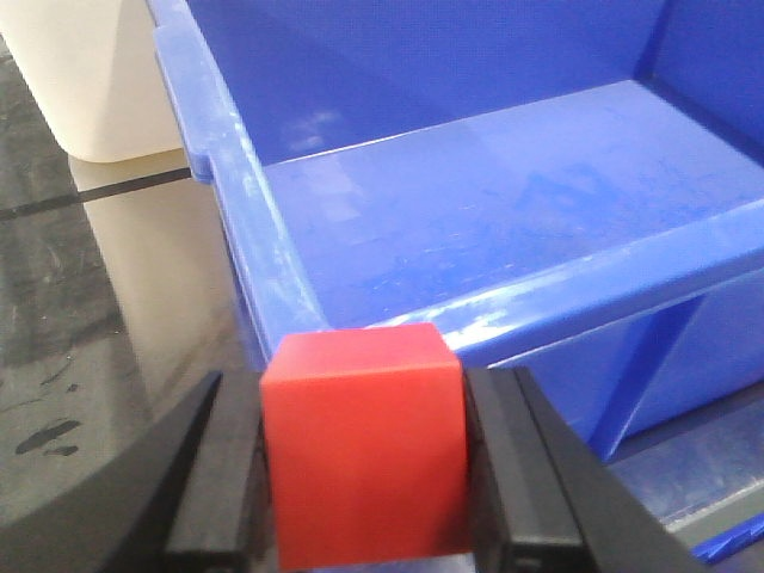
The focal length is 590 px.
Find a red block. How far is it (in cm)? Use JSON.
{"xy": [364, 405], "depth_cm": 9.1}
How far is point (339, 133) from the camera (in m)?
0.496
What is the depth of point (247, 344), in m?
0.373
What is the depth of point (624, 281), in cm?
17.2
